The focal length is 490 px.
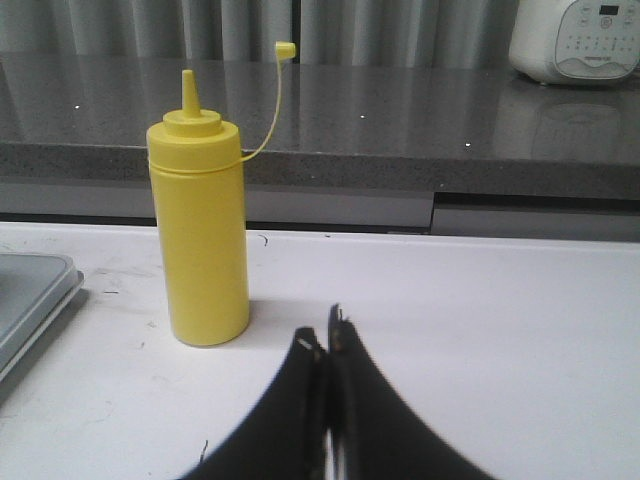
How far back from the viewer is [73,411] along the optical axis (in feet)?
1.063

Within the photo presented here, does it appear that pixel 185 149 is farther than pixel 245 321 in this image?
No

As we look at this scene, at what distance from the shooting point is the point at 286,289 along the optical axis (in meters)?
0.462

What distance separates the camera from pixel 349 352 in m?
0.096

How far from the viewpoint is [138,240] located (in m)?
0.537

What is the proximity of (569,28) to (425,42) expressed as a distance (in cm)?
32.8

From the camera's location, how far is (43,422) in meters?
0.315

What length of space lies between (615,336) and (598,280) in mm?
92

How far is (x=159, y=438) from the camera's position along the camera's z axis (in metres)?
0.308

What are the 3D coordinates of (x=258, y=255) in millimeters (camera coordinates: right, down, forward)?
(-61, 28, 517)

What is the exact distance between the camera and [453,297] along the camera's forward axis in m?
0.459

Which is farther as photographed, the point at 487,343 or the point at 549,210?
the point at 549,210

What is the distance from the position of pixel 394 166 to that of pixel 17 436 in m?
0.393

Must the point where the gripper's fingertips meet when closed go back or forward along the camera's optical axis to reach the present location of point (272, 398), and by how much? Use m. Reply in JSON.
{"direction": "back", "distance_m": 0.035}

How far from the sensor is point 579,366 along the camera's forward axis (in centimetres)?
38.0

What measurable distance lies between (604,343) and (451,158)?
221mm

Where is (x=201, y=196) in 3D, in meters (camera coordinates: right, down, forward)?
(-0.076, -0.021, 0.325)

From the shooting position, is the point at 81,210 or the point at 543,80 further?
the point at 543,80

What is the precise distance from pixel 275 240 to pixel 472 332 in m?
0.233

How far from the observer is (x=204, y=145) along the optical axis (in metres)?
0.314

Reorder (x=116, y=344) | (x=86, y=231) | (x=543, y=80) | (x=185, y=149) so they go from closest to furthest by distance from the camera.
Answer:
(x=185, y=149)
(x=116, y=344)
(x=86, y=231)
(x=543, y=80)

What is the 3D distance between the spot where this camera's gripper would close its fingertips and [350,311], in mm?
323

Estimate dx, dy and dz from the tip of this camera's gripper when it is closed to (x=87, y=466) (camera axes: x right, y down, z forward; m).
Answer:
(-0.136, 0.106, 0.172)

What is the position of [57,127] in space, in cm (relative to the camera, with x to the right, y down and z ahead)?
(-30.0, -11.7, 57.4)

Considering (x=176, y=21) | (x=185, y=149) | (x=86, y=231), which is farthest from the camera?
(x=176, y=21)

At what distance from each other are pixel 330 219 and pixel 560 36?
0.543 meters

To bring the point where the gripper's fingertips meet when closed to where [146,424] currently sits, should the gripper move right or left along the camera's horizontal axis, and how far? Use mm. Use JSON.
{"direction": "left", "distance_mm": 112}
